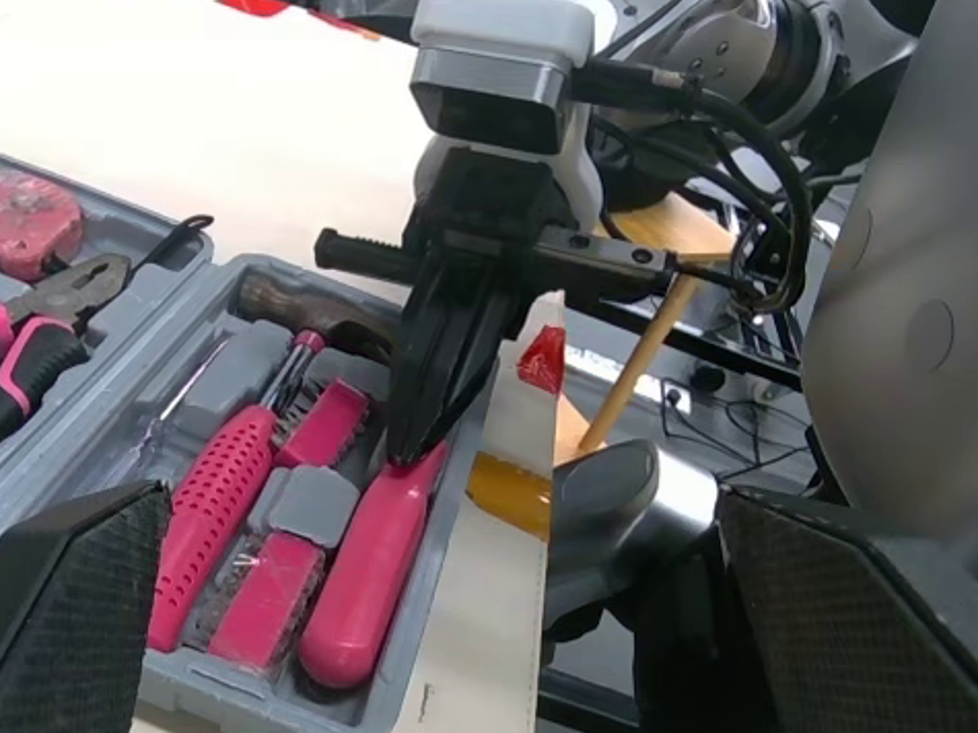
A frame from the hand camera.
[request] The pink handles is how far from the camera?
A) 8 cm
B) 14 cm
C) 24 cm
[reply] C
[request] How wide is the pink handles where the fingers would close on it?
A) 1 cm
B) 2 cm
C) 9 cm
D) 4 cm
[reply] B
